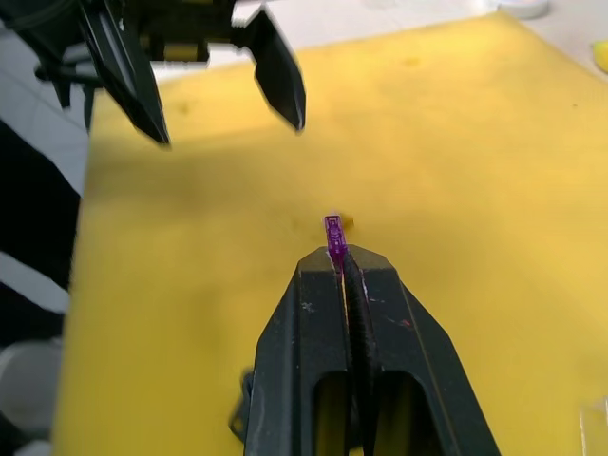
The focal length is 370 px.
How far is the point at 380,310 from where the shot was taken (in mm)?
66

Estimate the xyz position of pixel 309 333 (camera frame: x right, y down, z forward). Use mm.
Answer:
(1, 18, 62)

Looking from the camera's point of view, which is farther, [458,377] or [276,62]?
[276,62]

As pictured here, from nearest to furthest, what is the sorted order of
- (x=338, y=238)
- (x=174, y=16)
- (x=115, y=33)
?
(x=338, y=238) → (x=115, y=33) → (x=174, y=16)

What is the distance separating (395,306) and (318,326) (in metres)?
0.015

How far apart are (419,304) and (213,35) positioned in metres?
0.200

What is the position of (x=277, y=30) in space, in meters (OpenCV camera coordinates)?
(-0.016, -0.108, 0.206)

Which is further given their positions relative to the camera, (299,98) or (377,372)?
(299,98)

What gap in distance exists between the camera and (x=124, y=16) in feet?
0.534

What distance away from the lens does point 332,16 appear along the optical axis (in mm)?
514

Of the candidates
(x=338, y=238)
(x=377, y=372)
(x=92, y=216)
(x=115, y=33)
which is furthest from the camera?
(x=92, y=216)

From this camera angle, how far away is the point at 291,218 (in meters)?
0.276

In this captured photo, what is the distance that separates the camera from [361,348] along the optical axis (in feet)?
0.209

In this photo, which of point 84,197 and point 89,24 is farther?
point 84,197

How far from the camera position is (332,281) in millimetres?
73

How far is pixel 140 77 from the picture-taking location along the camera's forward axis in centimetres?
15.0

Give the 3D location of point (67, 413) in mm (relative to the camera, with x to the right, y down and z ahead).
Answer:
(-131, 104, 202)

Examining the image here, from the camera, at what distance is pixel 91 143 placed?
0.350m

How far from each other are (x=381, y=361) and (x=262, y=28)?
0.673 ft

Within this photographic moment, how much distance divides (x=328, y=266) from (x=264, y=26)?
0.592 ft

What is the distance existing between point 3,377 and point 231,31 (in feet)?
1.151

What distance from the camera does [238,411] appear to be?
0.636 ft

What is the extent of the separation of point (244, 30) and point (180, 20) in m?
0.037
